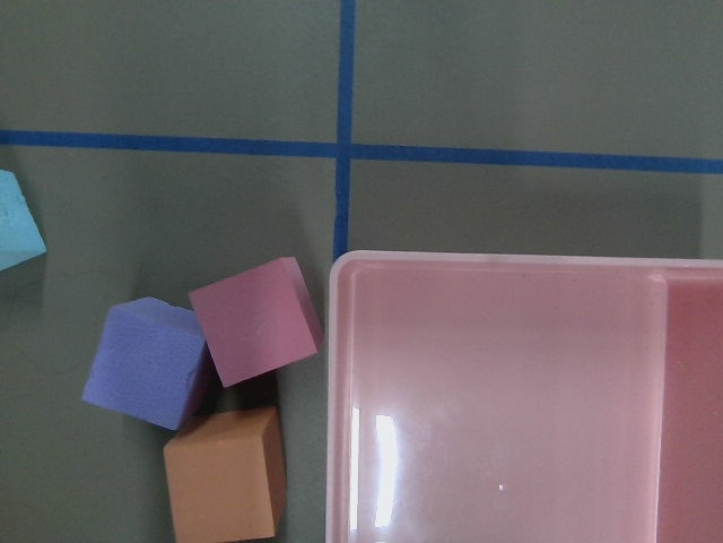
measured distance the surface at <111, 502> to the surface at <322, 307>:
209 millimeters
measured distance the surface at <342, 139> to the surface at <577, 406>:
257 millimeters
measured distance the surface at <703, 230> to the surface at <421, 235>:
199 millimeters
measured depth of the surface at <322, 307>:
376 millimeters
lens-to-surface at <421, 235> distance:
374 millimeters
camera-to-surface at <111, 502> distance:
377 millimeters
